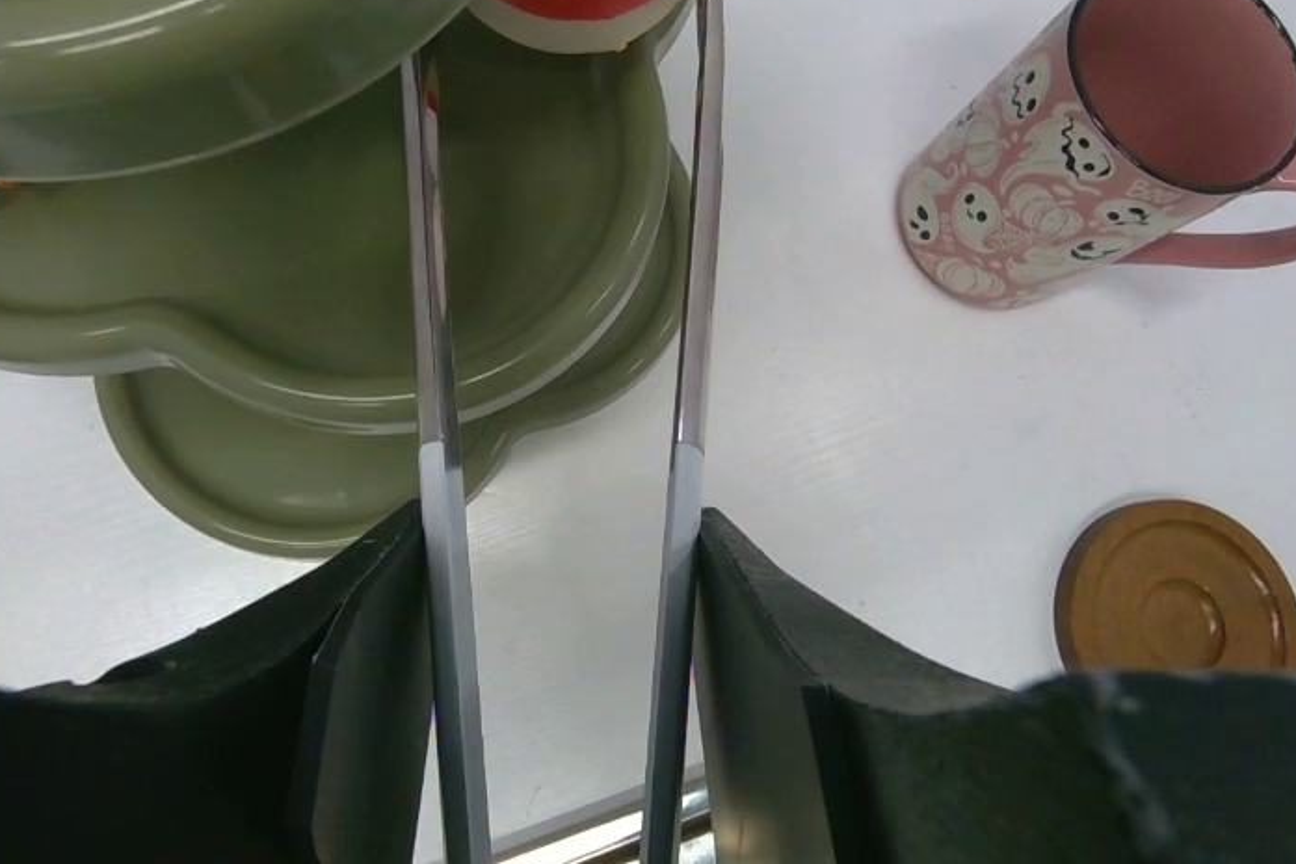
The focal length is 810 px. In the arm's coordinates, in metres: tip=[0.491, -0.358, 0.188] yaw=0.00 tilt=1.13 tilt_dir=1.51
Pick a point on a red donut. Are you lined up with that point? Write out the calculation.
Red donut: at (560, 10)
Spot straight below the gripper: (528, 569)
Offset right in the picture ≈ -0.005 m (measured in the arm's xy plane; from this camera angle, the point appears right of the landing spot)
Offset up in the picture ≈ 0.104 m
Picture right, in the arm's axes = (cos(yaw), sin(yaw)) = (cos(0.00), sin(0.00)) = (1.000, 0.000)
Picture up, in the arm's axes = (-sin(yaw), cos(yaw)) = (0.000, 1.000)
Move = offset right × picture right + offset up × picture up = -0.005 × (1.000, 0.000) + 0.104 × (0.000, 1.000) = (-0.005, 0.104) m
Goal = tip + move = (0.491, -0.358) + (-0.005, 0.104) = (0.486, -0.254) m
Length of the move = √((-0.005)² + 0.104²) = 0.104 m
Lined up (within 0.02 m)? 0.104 ≥ 0.02, so no
